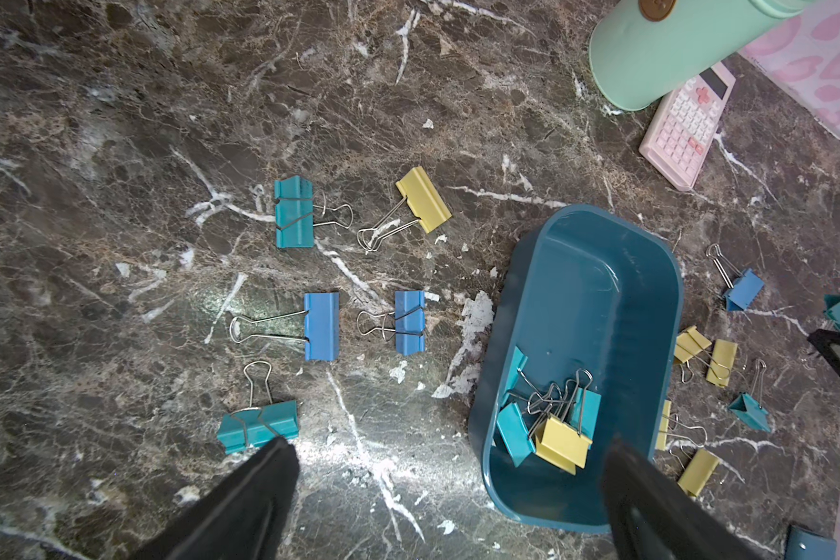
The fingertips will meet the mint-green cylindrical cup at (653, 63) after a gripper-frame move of 0.202 m right, 0.118 m up and 0.301 m forward.
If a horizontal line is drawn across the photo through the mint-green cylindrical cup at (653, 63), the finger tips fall below it.
